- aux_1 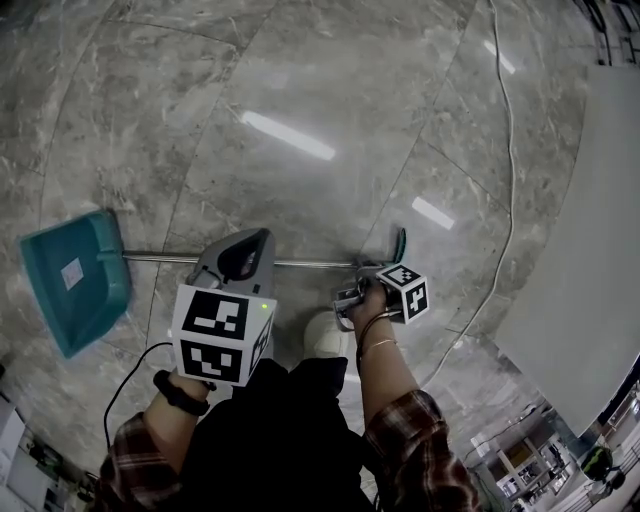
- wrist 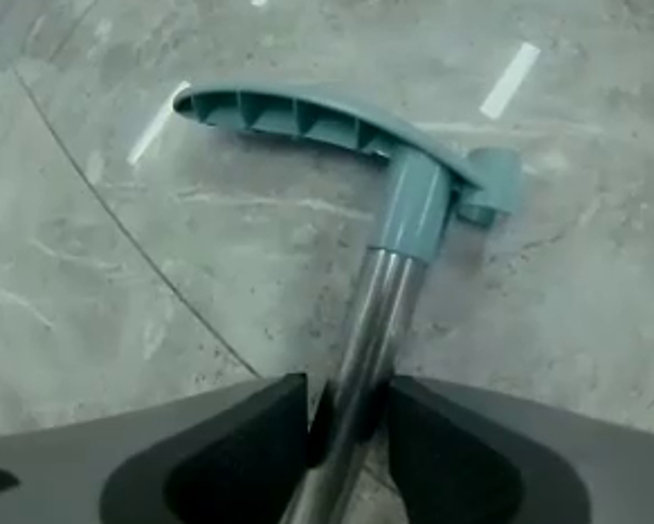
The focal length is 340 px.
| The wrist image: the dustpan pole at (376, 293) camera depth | 0.106 meters |
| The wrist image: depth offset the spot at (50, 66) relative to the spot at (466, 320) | 0.089 meters |
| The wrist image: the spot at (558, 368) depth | 0.097 meters |
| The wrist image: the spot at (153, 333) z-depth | 0.138 meters |
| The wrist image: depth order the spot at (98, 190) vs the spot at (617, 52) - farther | The spot at (98, 190) |
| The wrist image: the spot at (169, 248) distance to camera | 0.140 meters |
